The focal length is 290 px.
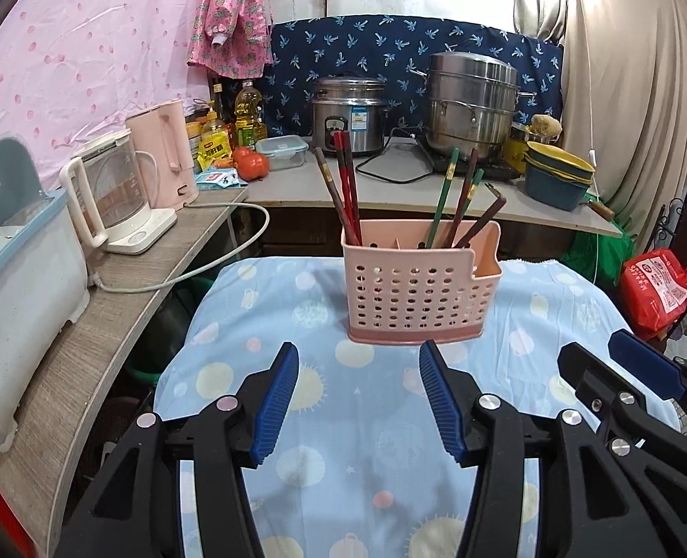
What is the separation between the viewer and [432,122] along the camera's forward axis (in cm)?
74.7

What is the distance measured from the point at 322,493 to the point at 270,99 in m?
1.286

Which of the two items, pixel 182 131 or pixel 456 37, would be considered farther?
pixel 456 37

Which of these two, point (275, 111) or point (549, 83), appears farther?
point (275, 111)

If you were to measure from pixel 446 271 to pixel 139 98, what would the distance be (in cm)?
95.6

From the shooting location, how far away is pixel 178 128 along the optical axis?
0.452 meters

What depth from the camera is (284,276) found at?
0.435 m

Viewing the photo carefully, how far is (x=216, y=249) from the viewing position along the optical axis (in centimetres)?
70.1

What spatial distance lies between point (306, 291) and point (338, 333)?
0.081 metres

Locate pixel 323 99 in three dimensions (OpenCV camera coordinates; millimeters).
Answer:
(-67, -548, 766)

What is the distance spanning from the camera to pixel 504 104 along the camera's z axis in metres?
0.615

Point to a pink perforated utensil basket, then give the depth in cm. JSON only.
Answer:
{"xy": [418, 290], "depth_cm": 31.4}

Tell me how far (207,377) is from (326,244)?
588 mm

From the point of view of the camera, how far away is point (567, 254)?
0.772 meters

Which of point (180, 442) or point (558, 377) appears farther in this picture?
point (558, 377)

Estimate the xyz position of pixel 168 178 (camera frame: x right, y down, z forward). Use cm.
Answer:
(-38.3, -21.4, 52.0)

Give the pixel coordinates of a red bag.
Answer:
(658, 290)

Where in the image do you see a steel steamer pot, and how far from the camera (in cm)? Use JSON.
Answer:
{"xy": [473, 105], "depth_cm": 62.2}

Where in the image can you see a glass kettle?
[111,195]

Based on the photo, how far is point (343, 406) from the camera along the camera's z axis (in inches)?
11.96

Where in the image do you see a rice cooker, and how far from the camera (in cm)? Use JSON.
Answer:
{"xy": [350, 115], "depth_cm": 77.0}

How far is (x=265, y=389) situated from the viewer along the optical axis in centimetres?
8.8

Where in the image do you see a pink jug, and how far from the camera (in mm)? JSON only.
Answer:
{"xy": [168, 153], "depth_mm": 483}
